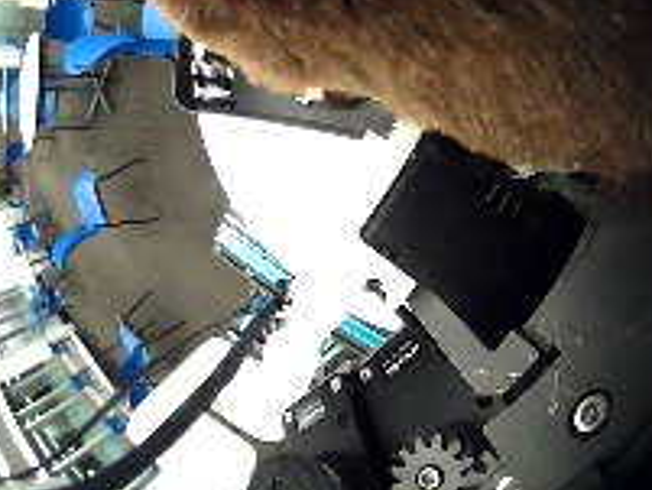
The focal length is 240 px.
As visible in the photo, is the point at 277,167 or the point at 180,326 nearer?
the point at 277,167

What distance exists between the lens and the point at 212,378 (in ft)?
0.98

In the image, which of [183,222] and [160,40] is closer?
[160,40]

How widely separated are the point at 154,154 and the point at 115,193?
857 millimetres

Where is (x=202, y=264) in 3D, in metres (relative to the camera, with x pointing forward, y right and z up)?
(1.783, -0.944, -0.185)

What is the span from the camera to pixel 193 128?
1352mm

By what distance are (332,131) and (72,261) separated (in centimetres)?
517.5

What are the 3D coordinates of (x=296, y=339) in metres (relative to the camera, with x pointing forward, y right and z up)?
(0.411, -0.045, -0.160)

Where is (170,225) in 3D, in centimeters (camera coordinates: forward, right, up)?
(174.7, -125.1, 11.0)

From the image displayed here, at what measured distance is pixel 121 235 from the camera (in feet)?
6.73

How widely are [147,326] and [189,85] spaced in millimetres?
3205

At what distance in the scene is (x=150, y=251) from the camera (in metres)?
1.96

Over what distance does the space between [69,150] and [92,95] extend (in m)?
1.08

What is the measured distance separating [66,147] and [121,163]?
5.533 feet

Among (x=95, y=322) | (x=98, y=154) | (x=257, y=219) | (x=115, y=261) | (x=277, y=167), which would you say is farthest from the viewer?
(x=95, y=322)

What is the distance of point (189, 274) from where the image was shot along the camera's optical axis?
6.177 feet

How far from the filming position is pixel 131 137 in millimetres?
1547

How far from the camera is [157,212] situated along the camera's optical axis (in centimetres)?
174.3

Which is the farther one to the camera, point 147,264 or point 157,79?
point 147,264

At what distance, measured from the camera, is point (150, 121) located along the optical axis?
4.684ft

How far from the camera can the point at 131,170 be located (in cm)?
167.6

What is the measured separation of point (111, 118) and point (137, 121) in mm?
495

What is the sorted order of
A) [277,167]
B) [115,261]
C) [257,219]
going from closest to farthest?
[277,167] → [257,219] → [115,261]
